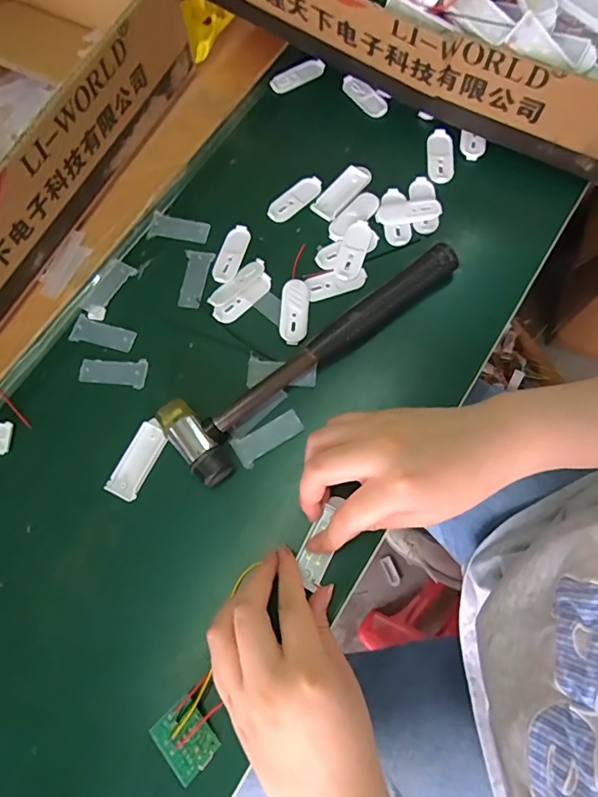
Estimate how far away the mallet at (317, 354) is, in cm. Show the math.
Edges: (180, 456), (446, 244)
True size ~ 23.6 cm
Size in the image = sqrt((446 - 180)**2 + (456 - 244)**2) = 340 px
Focal length ~ 480 px
Depth = focal length * true size / size in the image = 480 * 23.6 / 340 = 33.3 cm
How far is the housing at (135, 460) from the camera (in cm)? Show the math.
Edges: (158, 422), (117, 497)
True size ~ 5.7 cm
Size in the image = sqrt((158 - 117)**2 + (497 - 422)**2) = 85 px
Depth = focal length * true size / size in the image = 480 * 5.7 / 85 = 32.2 cm
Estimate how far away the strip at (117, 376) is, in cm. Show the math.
Edges: (78, 374), (147, 374)
True size ~ 4.9 cm
Size in the image = 147 - 78 = 69 px
Depth = focal length * true size / size in the image = 480 * 4.9 / 69 = 34.1 cm
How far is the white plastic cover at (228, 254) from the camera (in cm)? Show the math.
Edges: (244, 225), (219, 283)
True size ~ 4.8 cm
Size in the image = sqrt((244 - 219)**2 + (283 - 225)**2) = 63 px
Depth = focal length * true size / size in the image = 480 * 4.8 / 63 = 36.6 cm
